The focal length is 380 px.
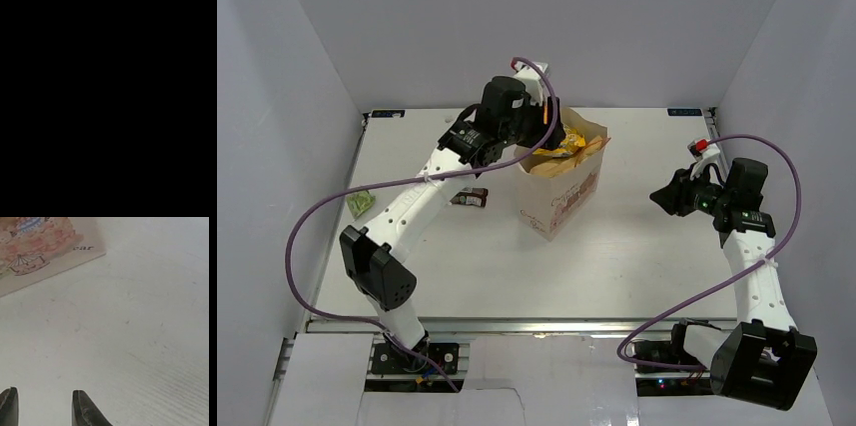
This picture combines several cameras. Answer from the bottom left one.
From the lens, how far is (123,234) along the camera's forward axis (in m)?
0.386

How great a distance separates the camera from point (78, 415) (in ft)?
0.377

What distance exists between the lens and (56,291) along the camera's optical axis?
37.8 cm

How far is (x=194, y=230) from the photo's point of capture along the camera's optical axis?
37.5 centimetres

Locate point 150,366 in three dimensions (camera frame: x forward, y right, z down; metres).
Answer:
(0.337, 0.039, 0.040)

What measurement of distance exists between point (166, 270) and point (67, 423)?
0.550 feet

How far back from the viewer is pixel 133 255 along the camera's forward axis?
1.235ft

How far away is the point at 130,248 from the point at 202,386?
14.8 centimetres

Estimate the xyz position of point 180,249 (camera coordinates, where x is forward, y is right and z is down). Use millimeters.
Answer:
(370, 69, -66)

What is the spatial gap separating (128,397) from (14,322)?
13.5 centimetres

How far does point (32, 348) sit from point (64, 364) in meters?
0.036

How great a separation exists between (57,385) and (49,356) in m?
0.029

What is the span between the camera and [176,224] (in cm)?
38.0

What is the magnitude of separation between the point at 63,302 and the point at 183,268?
4.56 inches

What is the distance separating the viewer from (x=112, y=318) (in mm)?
358

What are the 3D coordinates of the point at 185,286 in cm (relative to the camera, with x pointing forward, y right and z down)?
(35.7, 7.2, -3.1)

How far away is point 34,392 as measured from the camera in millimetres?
346

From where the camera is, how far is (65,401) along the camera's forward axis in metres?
0.338
